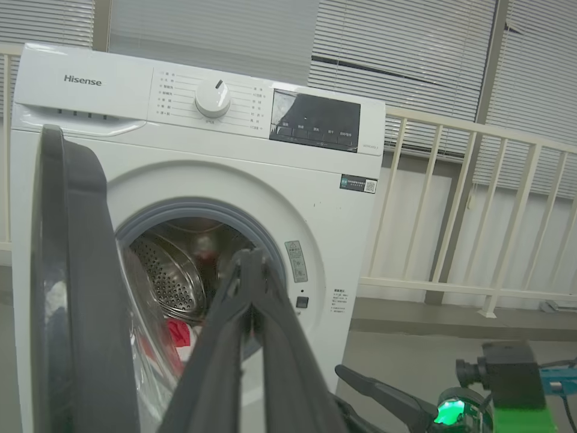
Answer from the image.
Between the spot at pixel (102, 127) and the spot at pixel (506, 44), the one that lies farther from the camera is the spot at pixel (506, 44).
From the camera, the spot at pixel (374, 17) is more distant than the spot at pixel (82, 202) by 54 inches.
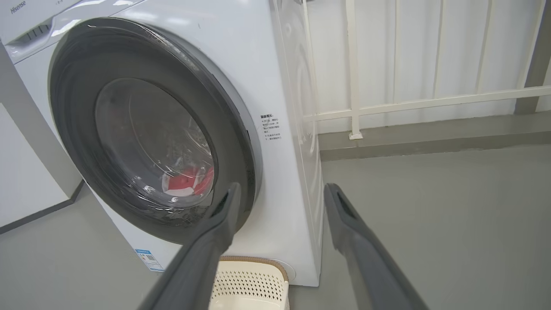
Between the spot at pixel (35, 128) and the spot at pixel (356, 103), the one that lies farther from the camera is the spot at pixel (35, 128).
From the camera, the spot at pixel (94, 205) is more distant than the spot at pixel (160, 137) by 35 inches.
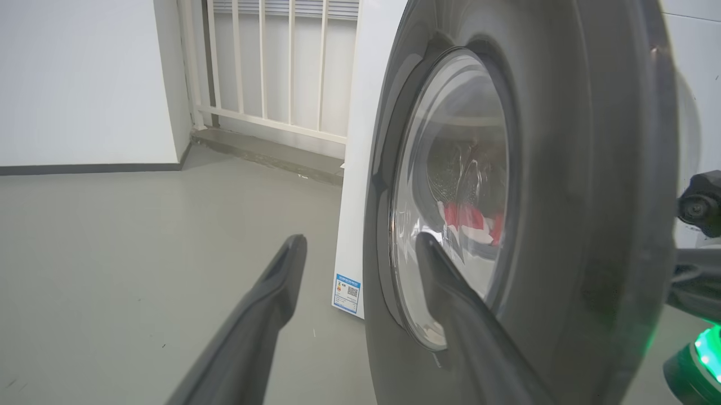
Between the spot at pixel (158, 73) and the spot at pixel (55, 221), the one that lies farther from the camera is the spot at pixel (158, 73).
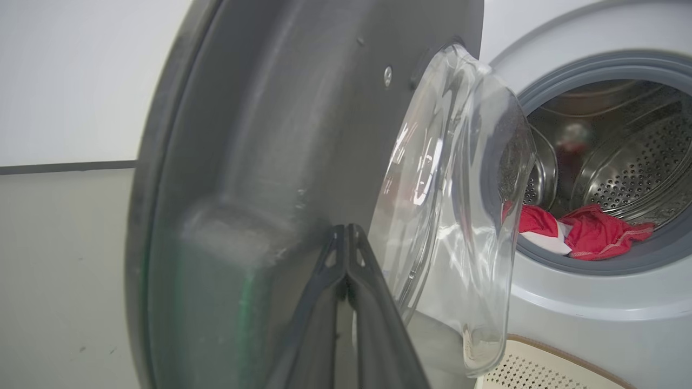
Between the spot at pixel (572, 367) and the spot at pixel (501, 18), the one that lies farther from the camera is the spot at pixel (572, 367).
